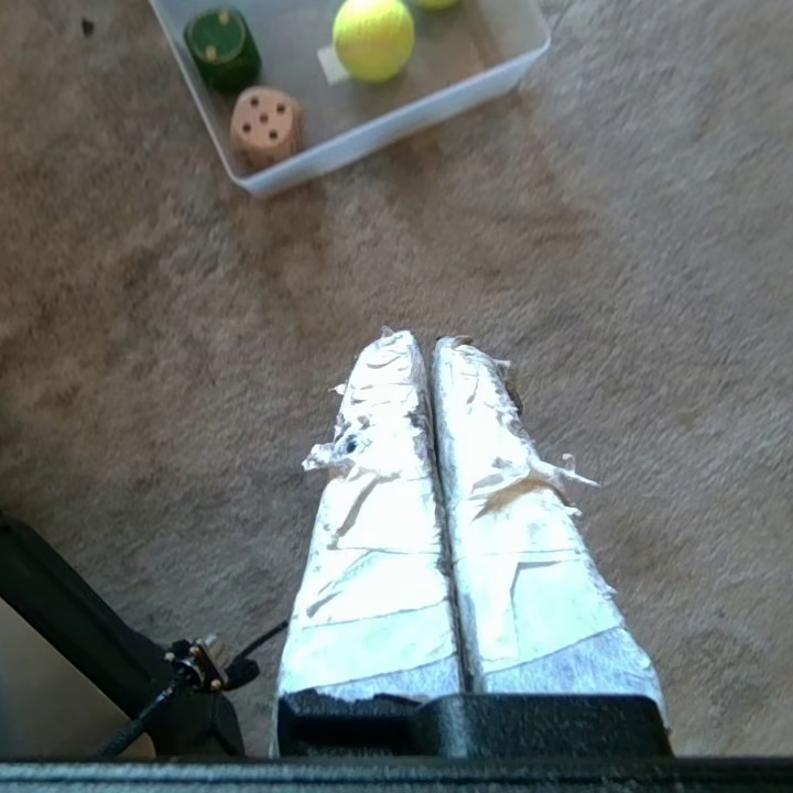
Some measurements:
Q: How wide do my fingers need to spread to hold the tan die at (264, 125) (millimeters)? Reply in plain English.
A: The real-world width of the tan die at (264, 125) is close to 56 mm.
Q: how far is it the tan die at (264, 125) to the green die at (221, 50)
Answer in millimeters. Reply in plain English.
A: Going straight from the tan die at (264, 125) to the green die at (221, 50) covers 68 mm.
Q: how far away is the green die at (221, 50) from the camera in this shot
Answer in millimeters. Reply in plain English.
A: Seen from the camera, the green die at (221, 50) lies at a depth of 553 mm.
